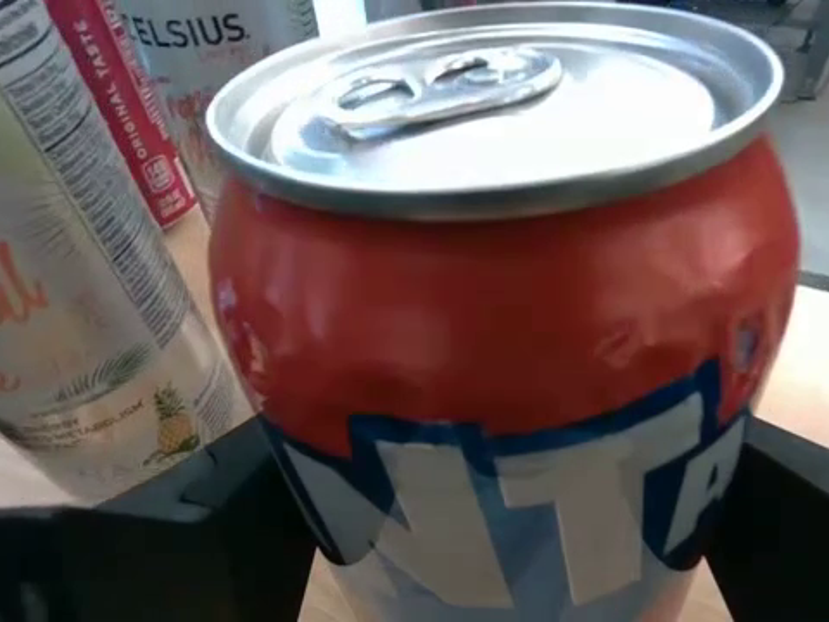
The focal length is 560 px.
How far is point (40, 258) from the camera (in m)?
0.104
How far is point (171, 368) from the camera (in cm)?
14.1
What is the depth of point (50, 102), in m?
0.099
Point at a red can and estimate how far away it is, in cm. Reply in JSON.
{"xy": [121, 80], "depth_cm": 22.6}
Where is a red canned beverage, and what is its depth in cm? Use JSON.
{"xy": [505, 242], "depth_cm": 5.0}
